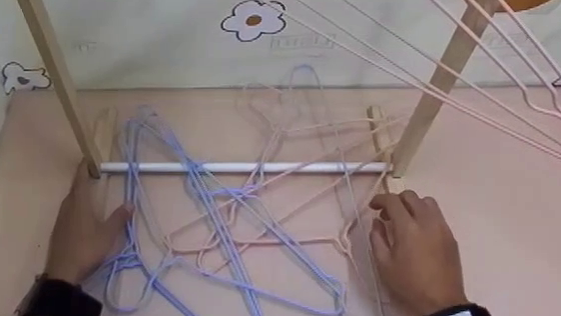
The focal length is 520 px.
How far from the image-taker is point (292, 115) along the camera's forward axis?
0.82 m

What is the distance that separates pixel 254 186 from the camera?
73.4cm

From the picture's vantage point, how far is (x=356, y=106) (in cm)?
84.7

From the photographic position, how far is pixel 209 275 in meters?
0.68

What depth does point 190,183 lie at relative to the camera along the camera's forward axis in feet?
2.41

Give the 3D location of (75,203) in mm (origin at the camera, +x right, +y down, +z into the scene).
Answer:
(-270, 61, 664)

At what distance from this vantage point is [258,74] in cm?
80.5

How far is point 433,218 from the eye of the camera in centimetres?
63.9

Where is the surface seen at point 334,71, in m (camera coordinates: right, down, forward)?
(0.083, -0.136, 0.834)

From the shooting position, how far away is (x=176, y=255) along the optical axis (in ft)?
2.25

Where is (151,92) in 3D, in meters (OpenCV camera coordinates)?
(-0.206, -0.104, 0.809)

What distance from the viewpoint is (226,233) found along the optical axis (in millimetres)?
700
